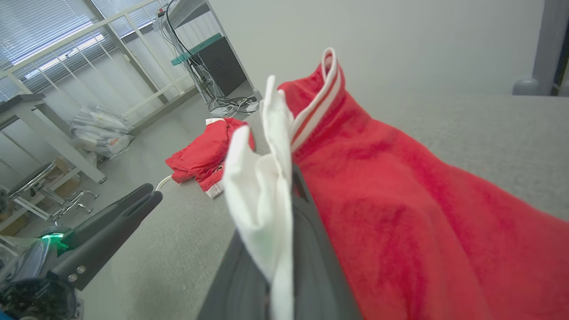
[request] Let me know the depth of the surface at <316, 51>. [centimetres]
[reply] roughly 71.1 centimetres
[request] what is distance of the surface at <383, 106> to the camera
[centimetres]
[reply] roughly 33.1 centimetres
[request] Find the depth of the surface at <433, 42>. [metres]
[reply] roughly 0.481 metres
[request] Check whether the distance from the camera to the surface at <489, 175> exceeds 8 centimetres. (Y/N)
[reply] Y
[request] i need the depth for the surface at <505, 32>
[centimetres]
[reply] roughly 38.6 centimetres
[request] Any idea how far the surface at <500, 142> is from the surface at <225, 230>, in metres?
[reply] roughly 0.293 metres
